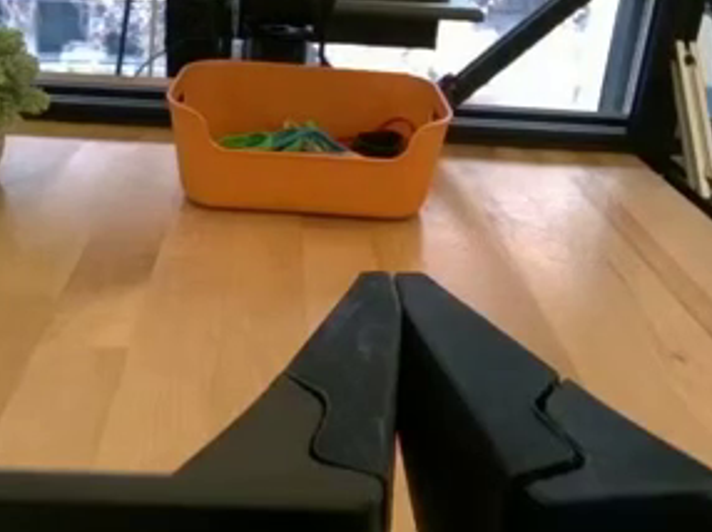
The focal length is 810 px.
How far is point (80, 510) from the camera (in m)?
0.035
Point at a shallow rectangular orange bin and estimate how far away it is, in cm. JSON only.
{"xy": [230, 98], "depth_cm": 68.3}
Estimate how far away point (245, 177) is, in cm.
56.7
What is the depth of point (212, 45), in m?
1.098
